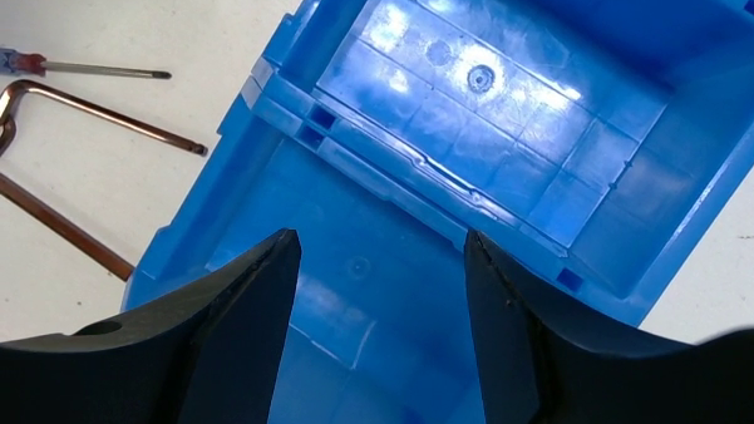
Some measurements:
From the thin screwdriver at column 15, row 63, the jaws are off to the right as seen in the photo.
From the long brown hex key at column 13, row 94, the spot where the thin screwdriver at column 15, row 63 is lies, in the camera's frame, 0.7 centimeters right, 2.2 centimeters up and 0.6 centimeters back.
